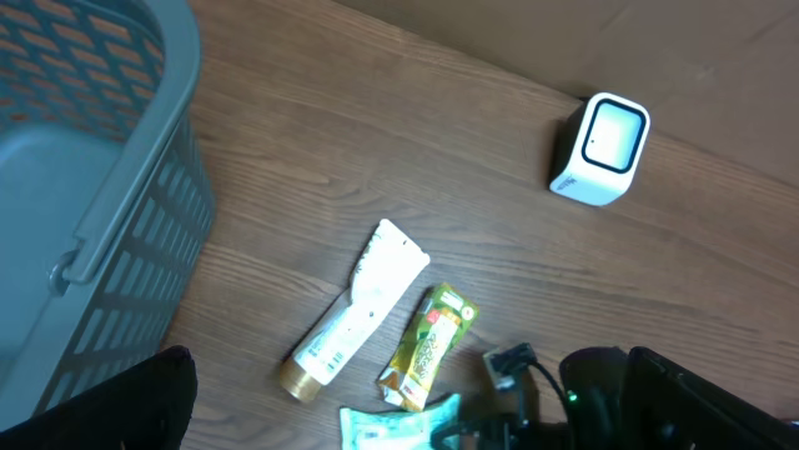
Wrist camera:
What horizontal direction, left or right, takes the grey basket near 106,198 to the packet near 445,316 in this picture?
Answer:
right
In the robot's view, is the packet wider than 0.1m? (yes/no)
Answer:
No
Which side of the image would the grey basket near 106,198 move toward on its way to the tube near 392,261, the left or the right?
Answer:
right
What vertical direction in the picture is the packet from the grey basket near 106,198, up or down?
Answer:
down
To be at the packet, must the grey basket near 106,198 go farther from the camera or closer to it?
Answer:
farther
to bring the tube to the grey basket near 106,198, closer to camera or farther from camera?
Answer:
closer
